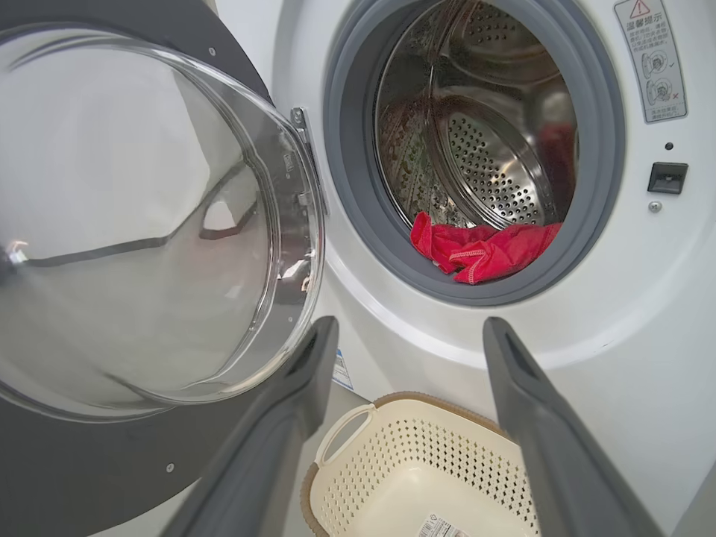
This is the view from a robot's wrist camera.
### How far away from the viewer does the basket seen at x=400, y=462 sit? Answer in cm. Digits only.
58.2

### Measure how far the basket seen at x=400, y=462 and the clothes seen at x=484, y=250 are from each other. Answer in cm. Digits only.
38.0

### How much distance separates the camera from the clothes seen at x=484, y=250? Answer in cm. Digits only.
45.5

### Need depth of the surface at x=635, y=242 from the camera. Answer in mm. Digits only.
282

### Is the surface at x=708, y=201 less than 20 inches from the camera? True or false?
True

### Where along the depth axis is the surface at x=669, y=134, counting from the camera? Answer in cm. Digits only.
23.9

